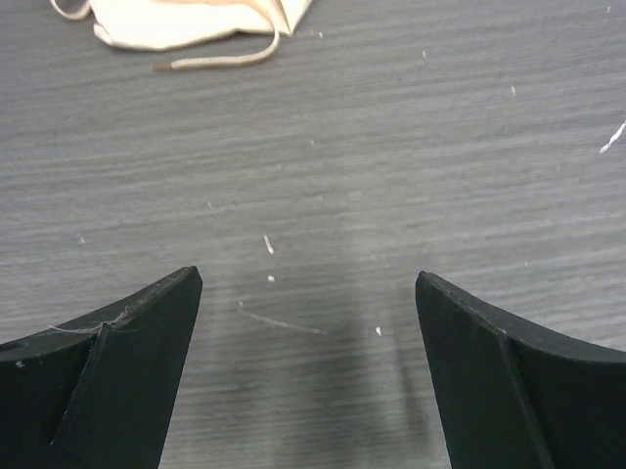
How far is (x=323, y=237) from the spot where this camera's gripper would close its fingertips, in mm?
43

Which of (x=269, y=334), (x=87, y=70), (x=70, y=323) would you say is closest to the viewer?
(x=70, y=323)

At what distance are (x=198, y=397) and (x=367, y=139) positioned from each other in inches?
6.03

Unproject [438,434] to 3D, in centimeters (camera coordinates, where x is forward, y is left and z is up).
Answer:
(15.2, -5.0, -8.0)

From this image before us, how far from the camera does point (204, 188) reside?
206 mm

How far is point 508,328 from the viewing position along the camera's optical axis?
0.089m

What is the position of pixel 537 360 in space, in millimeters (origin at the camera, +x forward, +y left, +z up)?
(71, -42, -23)

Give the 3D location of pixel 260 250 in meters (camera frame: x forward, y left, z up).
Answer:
(0.189, 0.026, -0.007)

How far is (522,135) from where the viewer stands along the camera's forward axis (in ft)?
0.660

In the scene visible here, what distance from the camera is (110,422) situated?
8.4 cm

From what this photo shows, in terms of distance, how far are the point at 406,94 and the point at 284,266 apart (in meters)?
0.122

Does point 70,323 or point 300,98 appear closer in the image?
point 70,323

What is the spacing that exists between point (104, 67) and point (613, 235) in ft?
1.012

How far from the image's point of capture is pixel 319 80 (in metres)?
0.228

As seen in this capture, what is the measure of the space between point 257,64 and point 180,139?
0.224ft

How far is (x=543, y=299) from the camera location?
16.8cm

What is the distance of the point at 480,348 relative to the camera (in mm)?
94

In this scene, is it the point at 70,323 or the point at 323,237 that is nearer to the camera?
the point at 70,323

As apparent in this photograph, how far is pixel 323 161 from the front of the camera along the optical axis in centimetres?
20.6

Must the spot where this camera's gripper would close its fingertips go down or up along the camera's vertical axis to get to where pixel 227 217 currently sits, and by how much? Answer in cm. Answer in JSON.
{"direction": "up", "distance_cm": 2.7}

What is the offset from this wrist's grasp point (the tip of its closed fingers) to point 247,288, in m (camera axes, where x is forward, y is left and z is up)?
(0.033, 0.029, -0.008)

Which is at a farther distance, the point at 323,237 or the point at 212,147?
the point at 212,147

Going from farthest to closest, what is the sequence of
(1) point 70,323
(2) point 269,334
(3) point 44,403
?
(2) point 269,334
(1) point 70,323
(3) point 44,403

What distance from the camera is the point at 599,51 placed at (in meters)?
0.218

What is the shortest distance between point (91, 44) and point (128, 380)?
0.259m

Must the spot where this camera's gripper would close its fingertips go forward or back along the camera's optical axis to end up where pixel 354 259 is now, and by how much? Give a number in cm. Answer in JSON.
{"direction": "forward", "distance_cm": 3.4}
